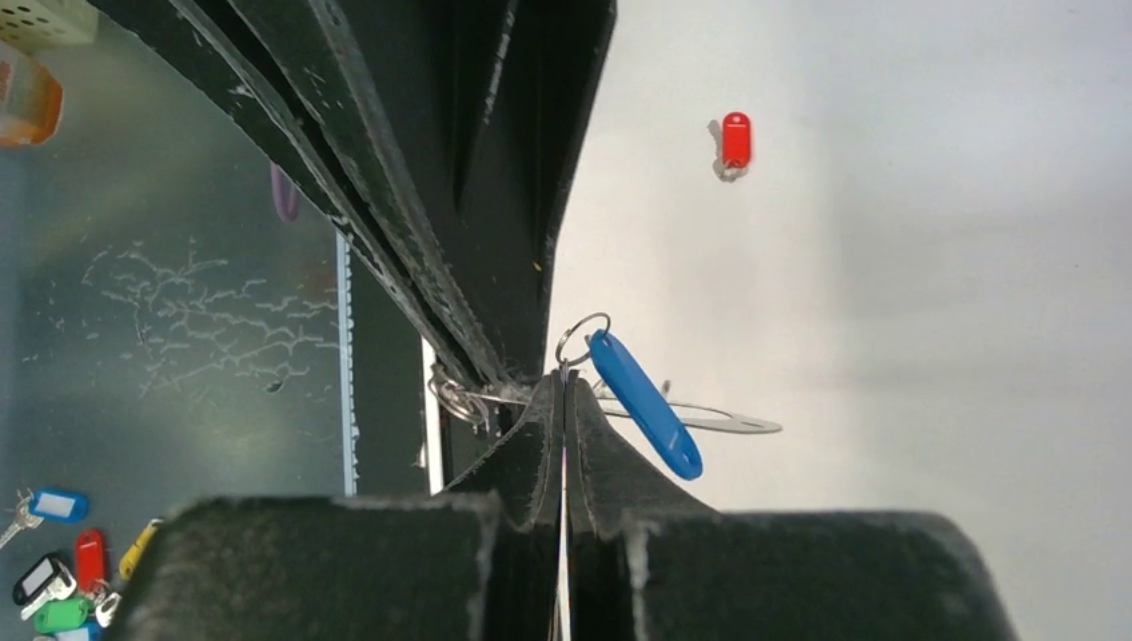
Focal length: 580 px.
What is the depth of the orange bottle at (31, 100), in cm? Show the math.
Physical size ≈ 7.2 cm
Edges: (31, 59), (31, 143)
Size in the image = 143 - 59 = 84 px
Distance = focal length * physical size / size in the image = 580 * 7.2 / 84 = 49.7 cm
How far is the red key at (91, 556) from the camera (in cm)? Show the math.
Physical size ≈ 4.8 cm
Edges: (91, 529), (91, 592)
Size in the image = 592 - 529 = 63 px
Distance = focal length * physical size / size in the image = 580 * 4.8 / 63 = 44.2 cm
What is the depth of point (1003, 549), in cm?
40.6
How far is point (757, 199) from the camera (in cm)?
46.1
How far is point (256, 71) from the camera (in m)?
0.085
